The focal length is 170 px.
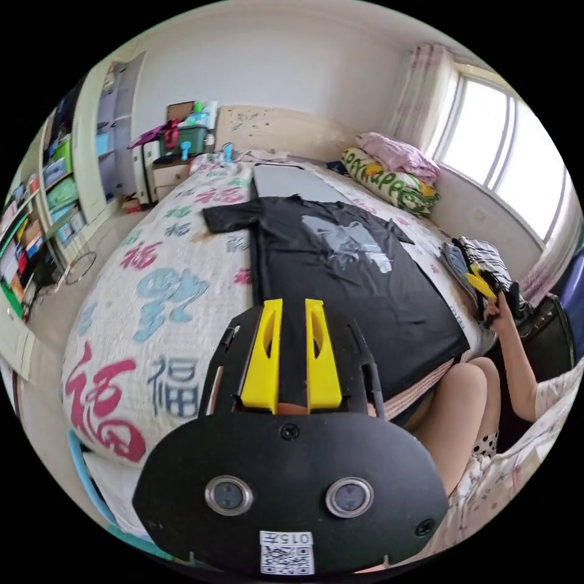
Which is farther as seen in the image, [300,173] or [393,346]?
[300,173]

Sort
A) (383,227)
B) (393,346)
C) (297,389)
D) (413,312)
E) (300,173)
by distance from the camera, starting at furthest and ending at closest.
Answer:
(300,173) > (383,227) > (413,312) > (393,346) > (297,389)

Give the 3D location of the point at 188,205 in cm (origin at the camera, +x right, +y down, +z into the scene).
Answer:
(-52.8, -46.3, 68.7)

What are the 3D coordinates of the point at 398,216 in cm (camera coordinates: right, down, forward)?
(88.0, -69.1, 118.6)

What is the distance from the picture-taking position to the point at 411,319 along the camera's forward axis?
417mm

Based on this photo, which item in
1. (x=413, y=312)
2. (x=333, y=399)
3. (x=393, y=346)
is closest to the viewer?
(x=333, y=399)

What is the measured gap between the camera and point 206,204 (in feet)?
2.326

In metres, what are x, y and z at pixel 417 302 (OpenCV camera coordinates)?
(0.407, 0.012, 0.475)

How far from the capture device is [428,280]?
591mm

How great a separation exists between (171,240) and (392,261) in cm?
82.9

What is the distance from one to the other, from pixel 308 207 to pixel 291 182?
49.9 cm

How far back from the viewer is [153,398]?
21.4 centimetres

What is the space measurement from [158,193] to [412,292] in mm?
2758

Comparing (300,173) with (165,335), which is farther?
(300,173)

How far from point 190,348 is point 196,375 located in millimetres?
60

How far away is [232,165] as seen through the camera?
1421mm

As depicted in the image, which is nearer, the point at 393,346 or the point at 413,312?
the point at 393,346

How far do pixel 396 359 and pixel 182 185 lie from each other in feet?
4.909

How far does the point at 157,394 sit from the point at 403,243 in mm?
1127

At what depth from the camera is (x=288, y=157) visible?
79.15 inches

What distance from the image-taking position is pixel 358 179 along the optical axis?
1747 mm

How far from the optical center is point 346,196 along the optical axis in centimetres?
113.4

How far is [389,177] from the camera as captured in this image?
1.325m
